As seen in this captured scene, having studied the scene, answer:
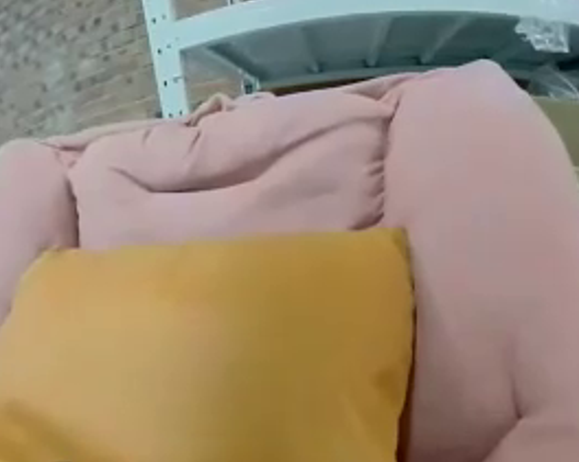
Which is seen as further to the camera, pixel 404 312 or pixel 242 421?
pixel 404 312

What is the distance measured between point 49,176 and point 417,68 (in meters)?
1.059

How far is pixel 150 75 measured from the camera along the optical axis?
1194mm

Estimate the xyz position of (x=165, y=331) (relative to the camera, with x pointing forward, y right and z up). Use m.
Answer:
(0.192, -0.077, -0.063)

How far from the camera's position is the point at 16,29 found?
116.6 centimetres

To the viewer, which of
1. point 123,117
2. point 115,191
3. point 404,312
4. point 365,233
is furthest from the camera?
point 123,117

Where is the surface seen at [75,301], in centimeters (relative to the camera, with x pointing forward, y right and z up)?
(21.9, -16.7, -5.1)

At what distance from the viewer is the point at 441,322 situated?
0.228 m

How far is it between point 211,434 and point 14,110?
1.871m

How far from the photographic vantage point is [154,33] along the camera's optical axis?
53.9 cm

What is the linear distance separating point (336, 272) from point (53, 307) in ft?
0.738

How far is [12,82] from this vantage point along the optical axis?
1.239m

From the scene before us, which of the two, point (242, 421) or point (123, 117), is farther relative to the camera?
point (123, 117)

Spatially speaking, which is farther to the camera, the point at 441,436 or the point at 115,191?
the point at 115,191

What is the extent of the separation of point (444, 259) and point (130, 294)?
23.3 centimetres

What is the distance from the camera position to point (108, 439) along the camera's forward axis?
0.470 ft

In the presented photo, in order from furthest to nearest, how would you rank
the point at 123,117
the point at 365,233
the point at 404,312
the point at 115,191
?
the point at 123,117
the point at 115,191
the point at 365,233
the point at 404,312

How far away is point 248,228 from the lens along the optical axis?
0.316m

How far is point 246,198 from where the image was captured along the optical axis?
0.324 m

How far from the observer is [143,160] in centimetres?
33.8

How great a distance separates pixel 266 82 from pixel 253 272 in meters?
1.026

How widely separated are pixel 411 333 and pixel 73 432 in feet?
0.778

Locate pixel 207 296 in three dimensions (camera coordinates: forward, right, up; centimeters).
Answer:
(21.1, -5.3, -4.3)
